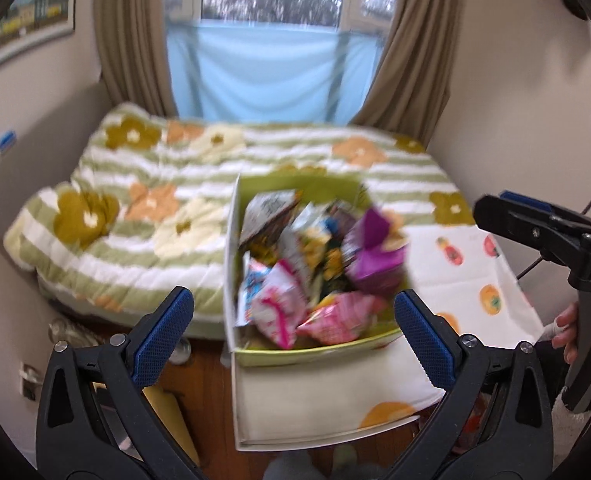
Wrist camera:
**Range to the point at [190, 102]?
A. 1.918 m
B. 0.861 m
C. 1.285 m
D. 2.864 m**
C. 1.285 m

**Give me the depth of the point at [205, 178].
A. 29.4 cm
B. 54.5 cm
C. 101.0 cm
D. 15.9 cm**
C. 101.0 cm

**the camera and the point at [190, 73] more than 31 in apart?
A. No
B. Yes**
B. Yes

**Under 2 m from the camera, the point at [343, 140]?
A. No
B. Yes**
B. Yes

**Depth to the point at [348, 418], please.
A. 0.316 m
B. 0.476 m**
A. 0.316 m

